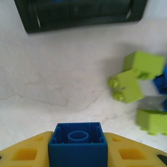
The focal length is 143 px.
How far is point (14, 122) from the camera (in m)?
0.17
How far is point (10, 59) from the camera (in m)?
0.17
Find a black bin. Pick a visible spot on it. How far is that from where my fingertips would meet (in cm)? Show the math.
Where the fingertips would meet: pixel (78, 140), depth ~ 9.3 cm
Black bin: pixel (79, 19), depth ~ 14.0 cm
Ahead = object depth - fingertip depth = 14.0 - 9.3 = 4.7 cm
Right of the fingertips ~ 0.1 cm
Down from the fingertips ~ -10.1 cm
Distance = sqrt(ahead**2 + right**2 + down**2) = sqrt(4.7**2 + 0.1**2 + (-10.1)**2) = 11.1 cm
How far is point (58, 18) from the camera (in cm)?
13.6
